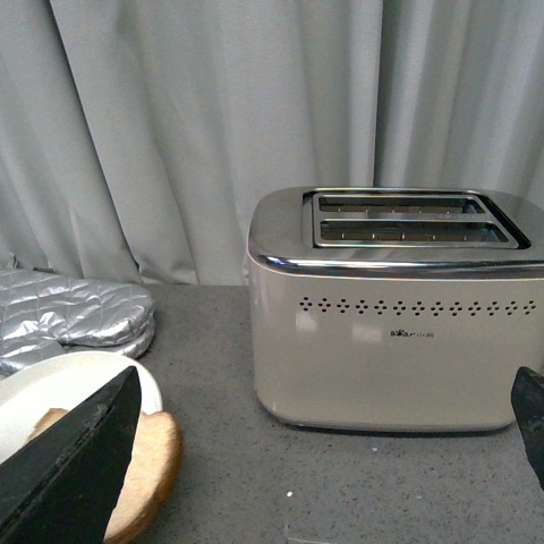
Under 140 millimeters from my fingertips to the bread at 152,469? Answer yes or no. no
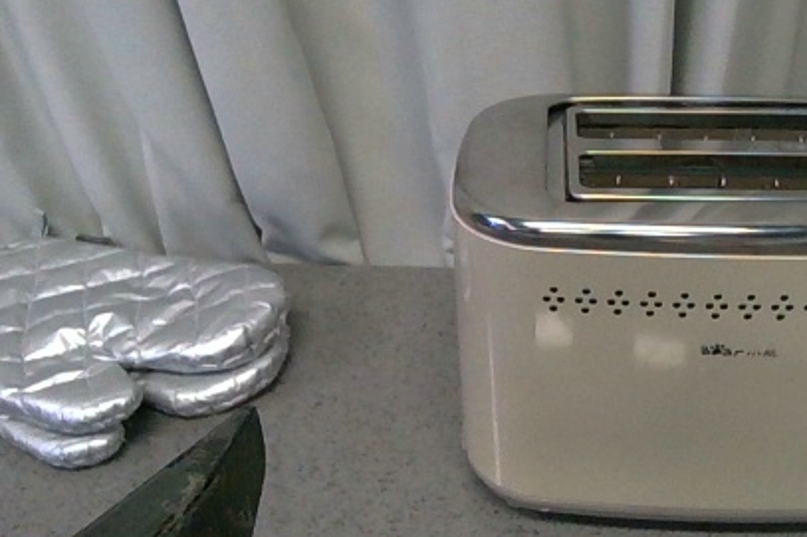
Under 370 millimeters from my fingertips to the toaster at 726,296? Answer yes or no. yes
